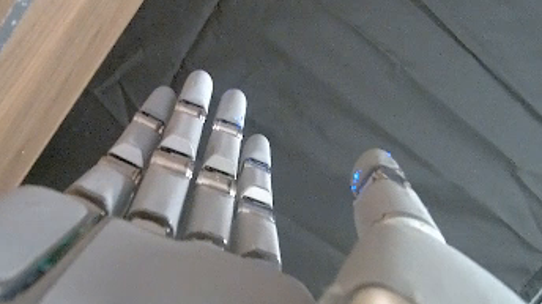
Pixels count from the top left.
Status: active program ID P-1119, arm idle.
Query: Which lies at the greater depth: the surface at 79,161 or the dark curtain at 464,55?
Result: The dark curtain at 464,55.
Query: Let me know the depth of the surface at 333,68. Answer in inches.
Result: 22.6 in.
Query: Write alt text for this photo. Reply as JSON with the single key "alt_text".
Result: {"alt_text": "A grey robotic hand with its fingers extended over a dark, creased sheet, with a wooden edge at the upper left."}
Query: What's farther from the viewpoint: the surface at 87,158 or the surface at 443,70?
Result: The surface at 443,70.
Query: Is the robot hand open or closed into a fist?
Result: Open, fingers extended
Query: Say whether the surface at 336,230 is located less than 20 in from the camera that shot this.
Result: No.
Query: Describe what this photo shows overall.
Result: A grey robotic hand with jointed fingers reaches into view from the bottom of the photo. Behind it is a dark, creased sheet of material, with a strip of wood at the upper left. Nothing is held in the hand.
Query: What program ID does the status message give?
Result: The active program ID is P-1119.
